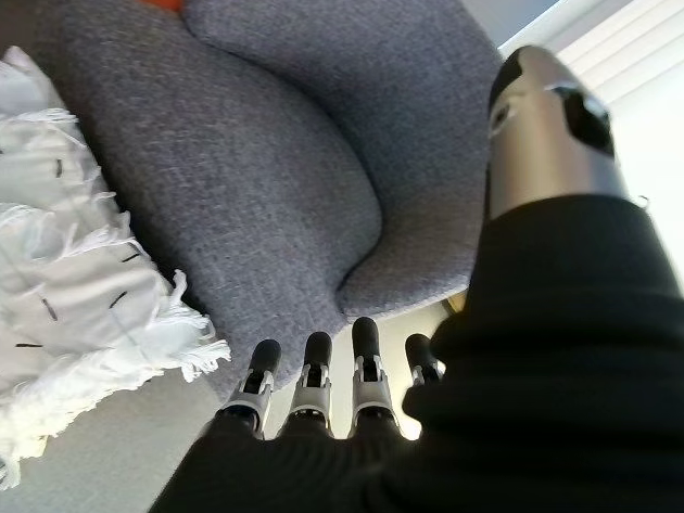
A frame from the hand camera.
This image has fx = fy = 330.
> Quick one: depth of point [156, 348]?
37.0cm
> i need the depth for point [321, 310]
51.7cm
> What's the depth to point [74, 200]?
37.0cm
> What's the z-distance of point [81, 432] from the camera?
52.8cm
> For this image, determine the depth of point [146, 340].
36.7cm
